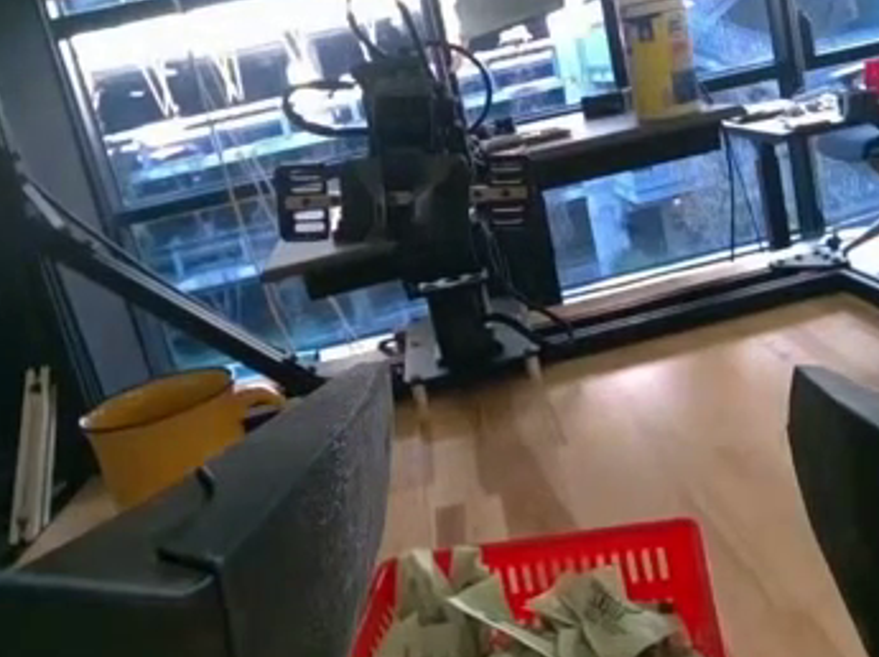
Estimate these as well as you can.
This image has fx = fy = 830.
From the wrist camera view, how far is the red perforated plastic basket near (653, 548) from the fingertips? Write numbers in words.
Two hundred ninety millimetres

